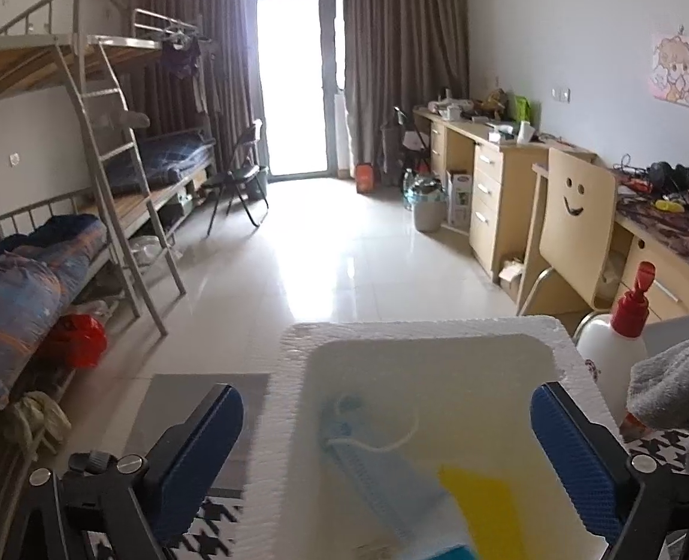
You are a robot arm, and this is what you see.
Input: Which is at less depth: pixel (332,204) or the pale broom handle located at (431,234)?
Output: Not in frame
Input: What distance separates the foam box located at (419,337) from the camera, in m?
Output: 0.2 m
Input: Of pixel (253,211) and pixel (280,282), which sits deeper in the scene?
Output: Pixel (253,211)
